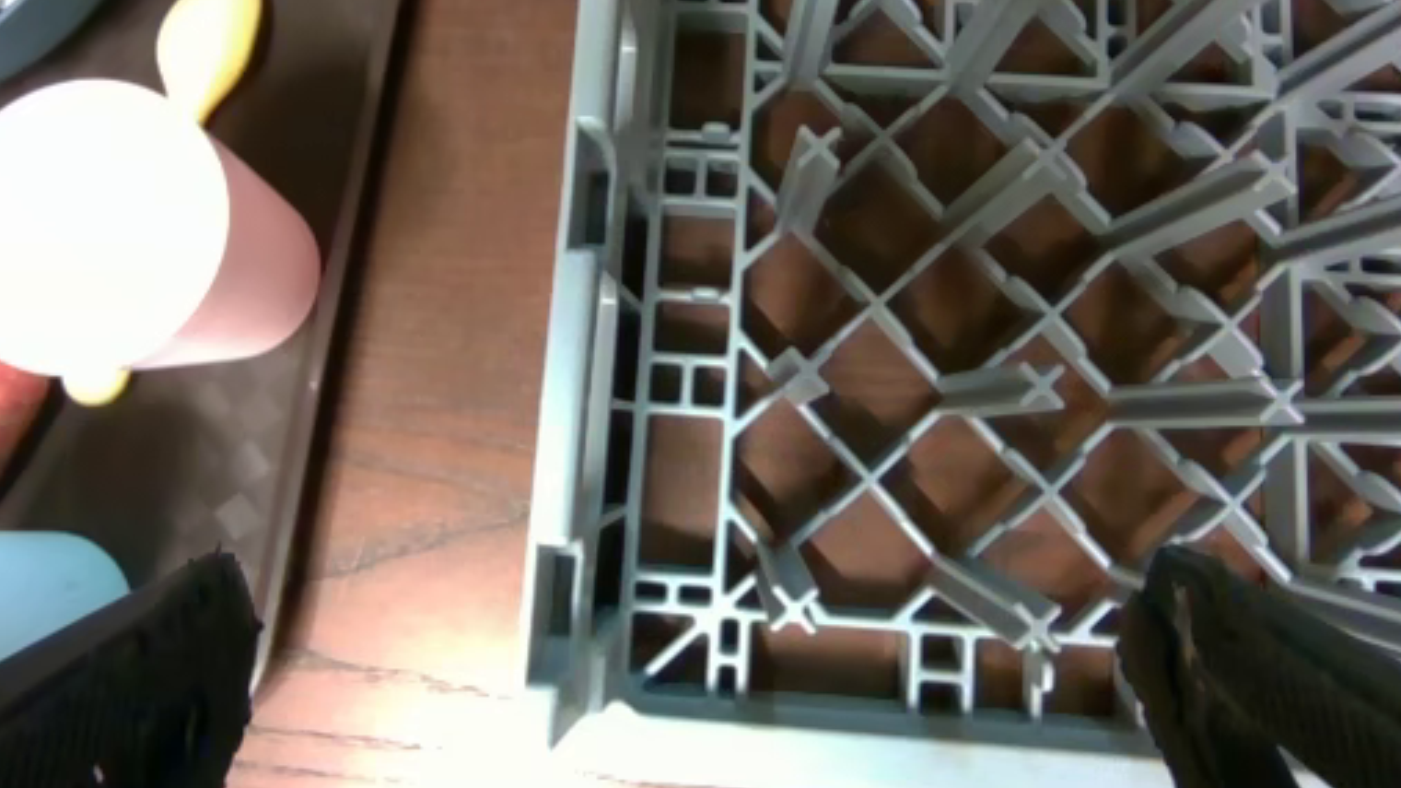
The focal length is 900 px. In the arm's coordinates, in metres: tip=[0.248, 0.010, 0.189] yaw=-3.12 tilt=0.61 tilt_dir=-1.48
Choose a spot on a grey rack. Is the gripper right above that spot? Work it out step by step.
Grey rack: pixel (1358, 37)
Going straight down, the gripper lands at: (706, 519)
Error right in the picture ≈ 0.186 m
Error up in the picture ≈ 0.137 m
Picture right, in the arm's axes = (cos(yaw), sin(yaw)) = (cos(-3.12), sin(-3.12)) = (-1.000, -0.022)
Picture up, in the arm's axes = (-sin(yaw), cos(yaw)) = (0.022, -1.000)
Move = error right * picture right + error up * picture up = 0.186 * (-1.000, -0.022) + 0.137 * (0.022, -1.000) = (-0.183, -0.141) m
Goal = tip + move = (0.248, 0.010) + (-0.183, -0.141) = (0.065, -0.131) m
Distance to move = sqrt((-0.183)^2 + (-0.141)^2) = 0.231 m
Lined up (within 0.02 m)? 0.231 >= 0.02, so no
